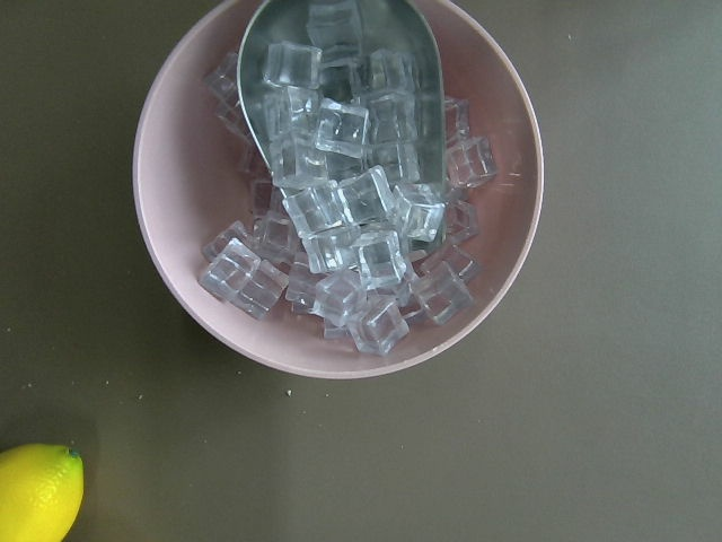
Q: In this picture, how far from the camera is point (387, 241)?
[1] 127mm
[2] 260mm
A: 2
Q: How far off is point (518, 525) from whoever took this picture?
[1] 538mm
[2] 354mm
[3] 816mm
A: 2
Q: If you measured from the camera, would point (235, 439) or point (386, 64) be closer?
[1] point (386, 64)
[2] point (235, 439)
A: 1
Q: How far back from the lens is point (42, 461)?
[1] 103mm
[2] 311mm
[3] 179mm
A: 2
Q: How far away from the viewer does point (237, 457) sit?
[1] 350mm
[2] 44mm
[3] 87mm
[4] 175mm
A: 1
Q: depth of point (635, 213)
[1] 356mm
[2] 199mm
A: 1
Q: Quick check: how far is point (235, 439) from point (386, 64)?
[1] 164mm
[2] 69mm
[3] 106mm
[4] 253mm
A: 4
